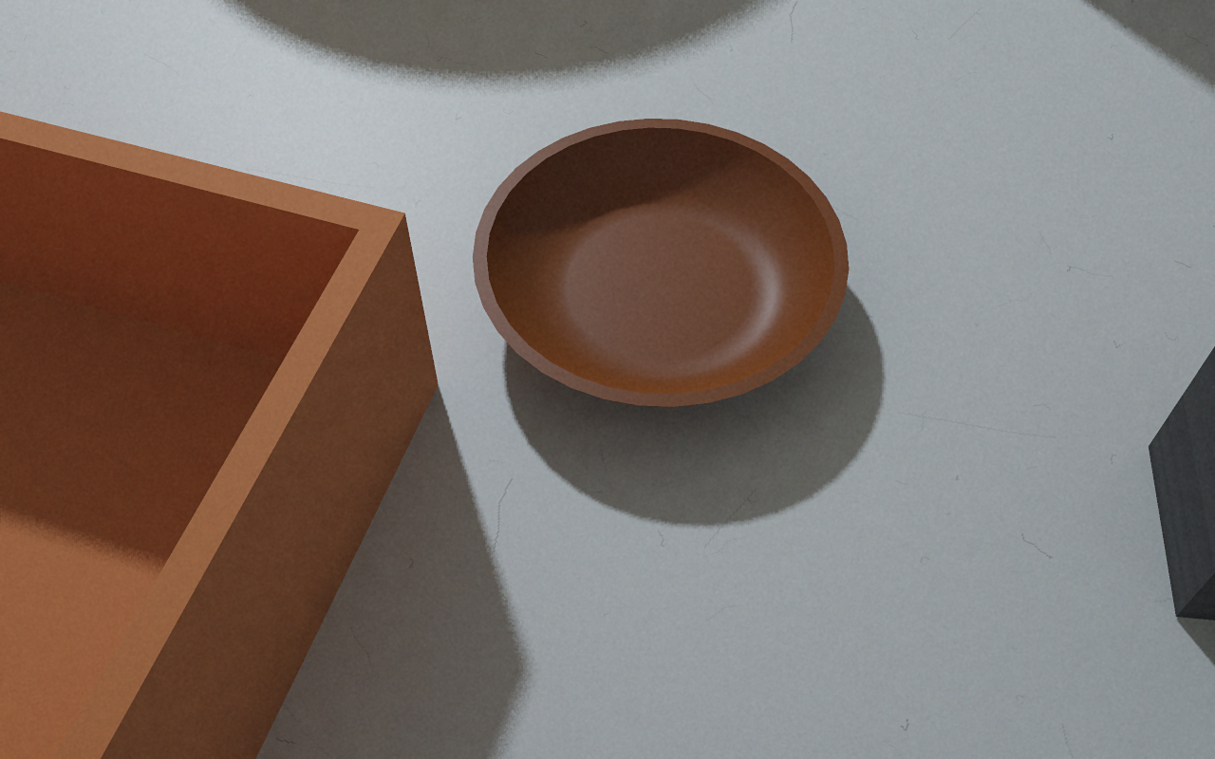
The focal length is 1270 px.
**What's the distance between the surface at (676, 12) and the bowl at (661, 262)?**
~3.5 in

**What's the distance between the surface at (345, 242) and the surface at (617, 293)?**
~2.8 in

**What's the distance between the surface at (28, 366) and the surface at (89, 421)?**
~0.8 in

